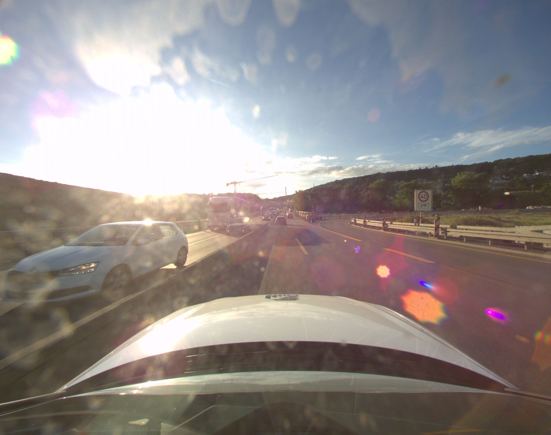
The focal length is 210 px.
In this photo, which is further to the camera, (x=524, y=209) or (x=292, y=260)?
(x=524, y=209)

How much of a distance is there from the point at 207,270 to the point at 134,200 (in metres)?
31.5

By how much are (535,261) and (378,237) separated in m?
7.74

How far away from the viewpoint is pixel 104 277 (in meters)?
4.25

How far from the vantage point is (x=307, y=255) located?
8.20 m

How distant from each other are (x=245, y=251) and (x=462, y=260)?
26.1ft

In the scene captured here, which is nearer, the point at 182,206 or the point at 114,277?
the point at 114,277

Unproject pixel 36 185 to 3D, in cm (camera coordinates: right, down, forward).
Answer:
(-2078, -259, 1762)

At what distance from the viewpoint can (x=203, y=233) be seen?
19059mm

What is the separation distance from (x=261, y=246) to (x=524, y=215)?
77.4 meters

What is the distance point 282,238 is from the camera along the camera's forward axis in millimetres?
14393

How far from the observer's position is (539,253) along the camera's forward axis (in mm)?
7535

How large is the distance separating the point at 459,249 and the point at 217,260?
1021 centimetres

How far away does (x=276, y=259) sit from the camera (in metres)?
7.39

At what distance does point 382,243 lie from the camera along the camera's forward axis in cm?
1104

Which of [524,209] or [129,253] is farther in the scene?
[524,209]

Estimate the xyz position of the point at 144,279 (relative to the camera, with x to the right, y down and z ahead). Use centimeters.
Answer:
(-313, 145, 477)

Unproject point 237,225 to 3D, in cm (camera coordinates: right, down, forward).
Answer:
(-372, 79, 1853)

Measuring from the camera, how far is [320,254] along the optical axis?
8239mm

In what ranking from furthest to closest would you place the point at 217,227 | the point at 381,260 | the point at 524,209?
the point at 524,209 → the point at 217,227 → the point at 381,260

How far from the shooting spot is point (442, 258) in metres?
7.16

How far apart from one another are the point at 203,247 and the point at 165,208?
1128 inches

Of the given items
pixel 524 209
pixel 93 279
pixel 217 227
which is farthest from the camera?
pixel 524 209
